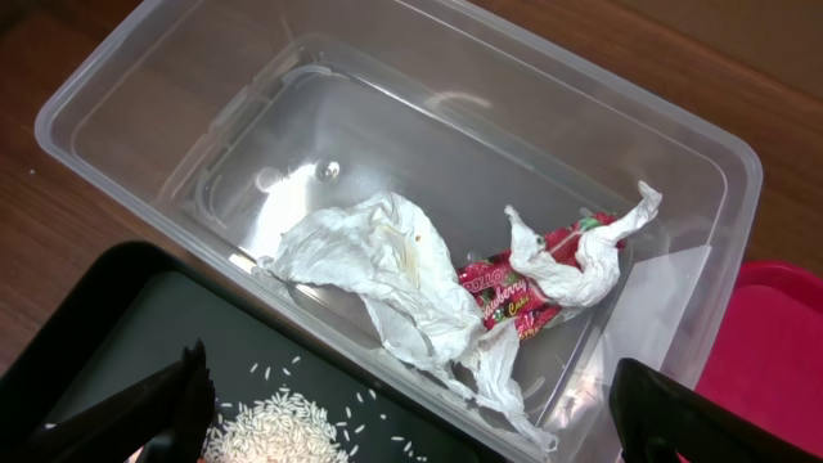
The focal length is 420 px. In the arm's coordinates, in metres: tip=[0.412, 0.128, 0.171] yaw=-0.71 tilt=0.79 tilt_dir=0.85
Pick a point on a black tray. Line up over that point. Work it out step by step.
Black tray: pixel (144, 304)
Going straight down, the gripper lands at: (406, 377)
Offset right in the picture ~ -0.173 m
Offset up in the picture ~ 0.044 m
Picture right, in the arm's axes = (cos(yaw), sin(yaw)) = (cos(-0.71), sin(-0.71)) = (0.758, -0.652)
Picture up, in the arm's axes = (-sin(yaw), cos(yaw)) = (0.652, 0.758)
Move = offset right * picture right + offset up * picture up = -0.173 * (0.758, -0.652) + 0.044 * (0.652, 0.758) = (-0.102, 0.146) m
New position = tip + move = (0.412, 0.128) + (-0.102, 0.146) = (0.310, 0.274) m
Distance to move = sqrt((-0.102)**2 + 0.146**2) = 0.178 m
Lined up before the move (within 0.02 m)? 0.178 >= 0.02, so no
